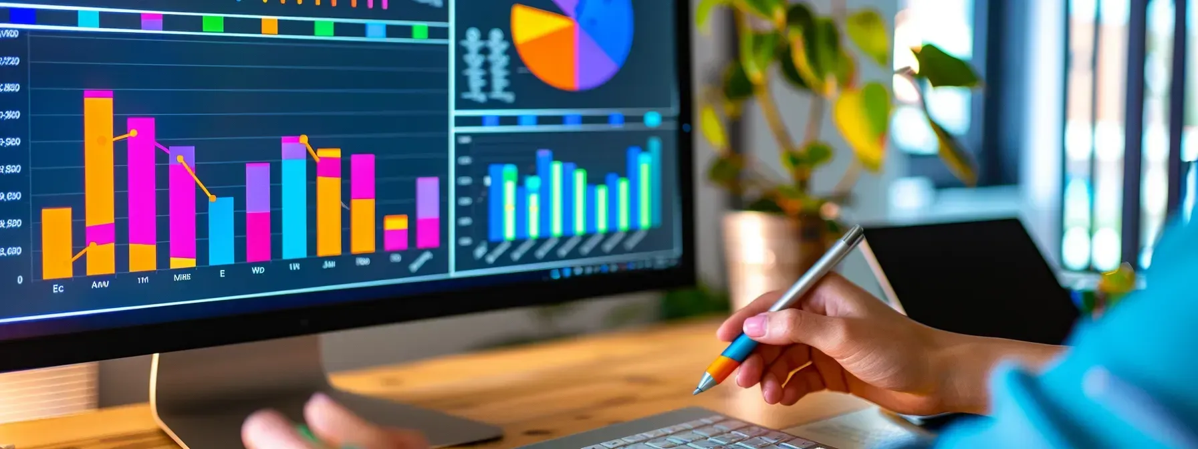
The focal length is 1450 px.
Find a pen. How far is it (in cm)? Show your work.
Pixel: (781, 303)
Edges: (691, 393), (860, 228)
Apparent size = √((860 − 691)² + (393 − 228)²) = 236 px
Physical size ≈ 16.5 cm
Distance from the camera = focal length × physical size / apparent size = 1450 × 16.5 / 236 = 101.4 cm
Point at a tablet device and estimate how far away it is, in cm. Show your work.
Pixel: (972, 280)
Edges: (862, 244), (1077, 311)
Apparent size = √((1077 − 862)² + (311 − 244)²) = 225 px
Physical size ≈ 18.2 cm
Distance from the camera = focal length × physical size / apparent size = 1450 × 18.2 / 225 = 117.3 cm
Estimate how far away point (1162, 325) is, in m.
0.641
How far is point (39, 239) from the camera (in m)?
0.894
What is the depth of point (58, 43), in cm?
89.0
